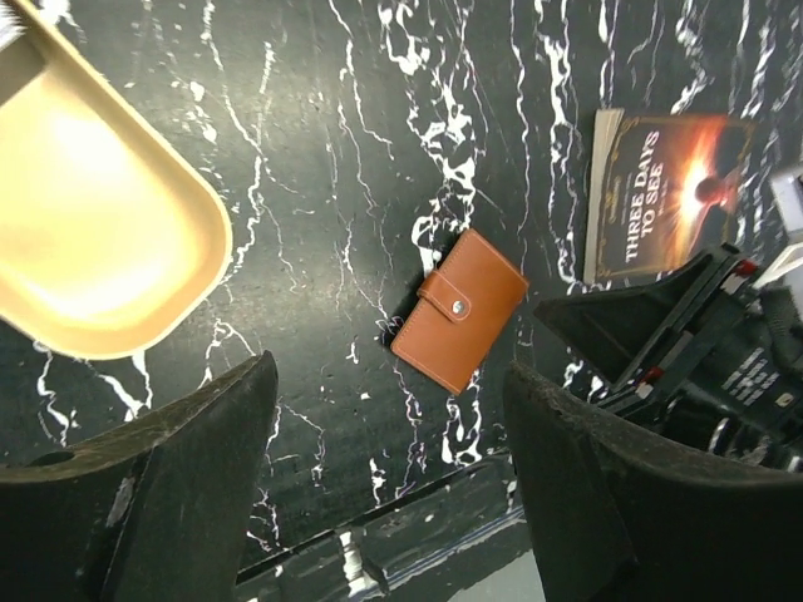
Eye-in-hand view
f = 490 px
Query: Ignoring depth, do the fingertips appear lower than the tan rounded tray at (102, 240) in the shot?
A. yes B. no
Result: A.
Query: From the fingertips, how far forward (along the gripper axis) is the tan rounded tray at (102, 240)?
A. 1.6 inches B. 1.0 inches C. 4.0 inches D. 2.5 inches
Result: C.
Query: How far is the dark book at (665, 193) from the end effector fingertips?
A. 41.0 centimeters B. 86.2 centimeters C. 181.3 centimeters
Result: A.
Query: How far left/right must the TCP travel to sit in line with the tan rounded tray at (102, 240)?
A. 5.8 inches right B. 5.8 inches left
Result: B.
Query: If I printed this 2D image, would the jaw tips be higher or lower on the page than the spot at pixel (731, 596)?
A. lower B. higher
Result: B.
